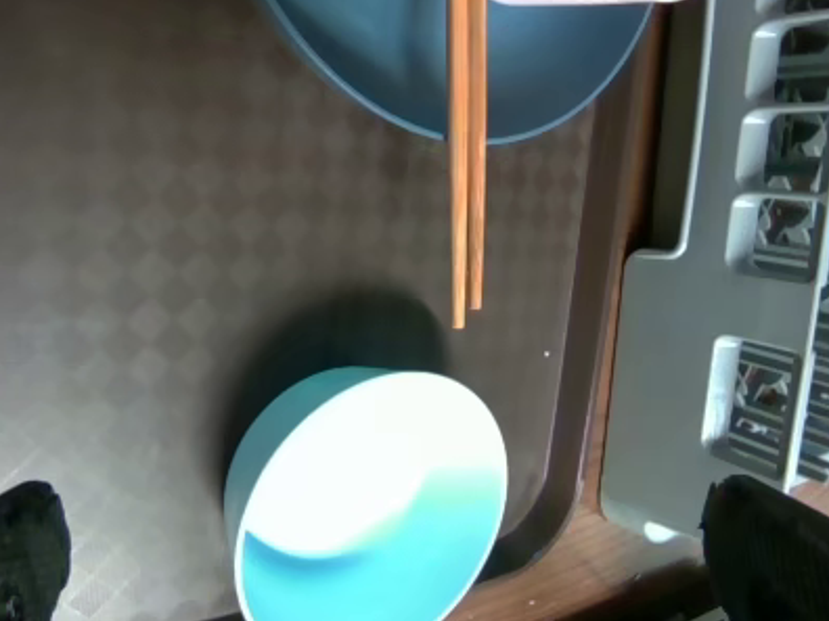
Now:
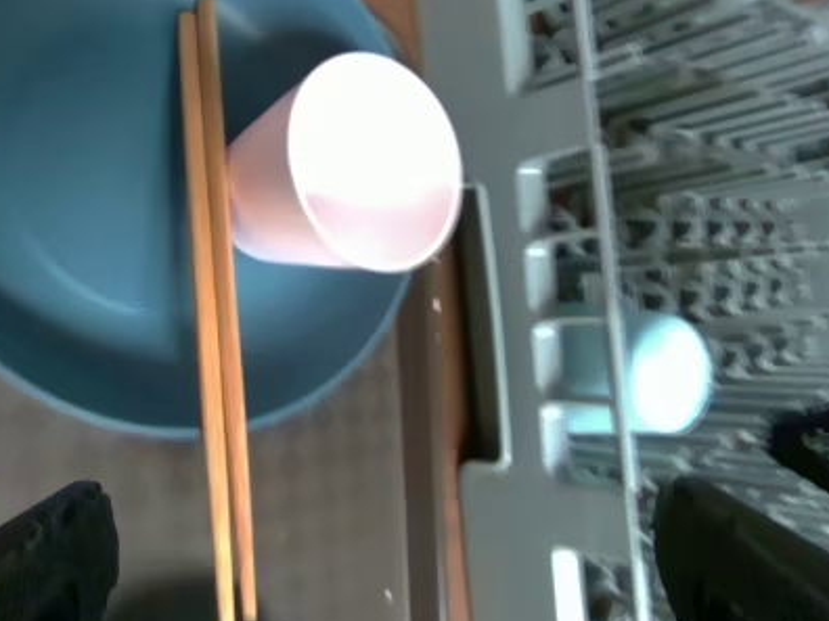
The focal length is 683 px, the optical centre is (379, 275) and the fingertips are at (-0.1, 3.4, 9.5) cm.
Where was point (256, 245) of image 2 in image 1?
out of view
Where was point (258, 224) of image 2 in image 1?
out of view
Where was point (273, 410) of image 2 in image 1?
[500, 137]
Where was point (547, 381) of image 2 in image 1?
[748, 173]
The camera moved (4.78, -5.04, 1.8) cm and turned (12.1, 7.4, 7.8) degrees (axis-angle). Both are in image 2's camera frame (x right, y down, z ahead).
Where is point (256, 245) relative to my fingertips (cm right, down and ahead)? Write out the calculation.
Same point in image 1: out of view, so can't triangulate
Depth by eye ≈ 26.8 cm
Right of the camera = (x - centre x) × depth / focal length = (256 - 379) × 26.8 / 683 = -4.8 cm
Down from the camera = (y - centre y) × depth / focal length = (245 - 275) × 26.8 / 683 = -1.2 cm
From the fingertips = (right, down, depth) - fingertips = (-4.8, -1.2, 26.8) - (-0.1, 3.4, 9.5) = (-4.7, -4.6, 17.3) cm
Would the fingertips close on that exact spot? no
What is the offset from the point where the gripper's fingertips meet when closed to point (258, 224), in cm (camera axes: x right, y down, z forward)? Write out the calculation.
Same point in image 1: out of view, so can't triangulate
Depth by eye ≈ 25.0 cm
Right of the camera = (x - centre x) × depth / focal length = (258 - 379) × 25.0 / 683 = -4.4 cm
Down from the camera = (y - centre y) × depth / focal length = (224 - 275) × 25.0 / 683 = -1.9 cm
From the fingertips = (right, down, depth) - fingertips = (-4.4, -1.9, 25.0) - (-0.1, 3.4, 9.5) = (-4.3, -5.3, 15.5) cm
Would the fingertips close on that exact spot? no
